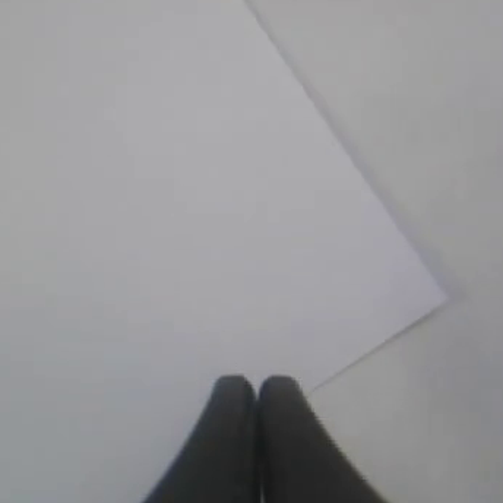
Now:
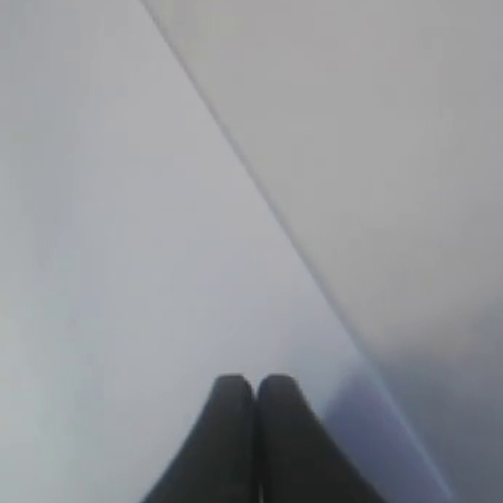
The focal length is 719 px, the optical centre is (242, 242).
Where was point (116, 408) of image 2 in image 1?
[154, 274]
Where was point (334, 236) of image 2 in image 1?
[381, 118]
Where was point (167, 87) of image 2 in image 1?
[231, 1]
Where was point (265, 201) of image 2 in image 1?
[320, 93]
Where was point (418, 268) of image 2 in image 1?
[452, 139]
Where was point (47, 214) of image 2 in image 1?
[92, 109]
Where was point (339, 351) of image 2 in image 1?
[379, 207]
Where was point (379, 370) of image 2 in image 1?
[412, 219]
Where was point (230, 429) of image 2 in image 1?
on the gripper
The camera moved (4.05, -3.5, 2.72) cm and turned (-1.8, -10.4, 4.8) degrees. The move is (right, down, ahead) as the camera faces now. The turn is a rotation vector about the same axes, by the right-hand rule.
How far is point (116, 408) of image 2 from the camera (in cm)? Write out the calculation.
Match in image 1: (154, 274)
Lens distortion: small
With the camera's turn undone = (154, 274) rotated by (1.8, 10.4, -4.8) degrees = (287, 253)
Shift in x = 287 − 116 = 171 px
Pixels from centre = 287 − 242 = 45 px
Depth = (focal length × move right − pixels from centre × move ahead) ÷ shift = (719 × 4.05 − 45 × 2.72) ÷ 171 = (2911.95 − 122.4) ÷ 171 = 2789.55 ÷ 171 = 16.3 cm
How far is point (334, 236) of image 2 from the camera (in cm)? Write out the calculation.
Match in image 1: (381, 118)
Lens distortion: small
With the camera's turn undone = (381, 118) rotated by (1.8, 10.4, -4.8) degrees = (511, 70)
Shift in x = 511 − 334 = 177 px
Pixels from centre = 511 − 242 = 269 px
Depth = (focal length × move right − pixels from centre × move ahead) ÷ shift = (719 × 4.05 − 269 × 2.72) ÷ 177 = (2911.95 − 731.68) ÷ 177 = 2180.27 ÷ 177 = 12.3 cm
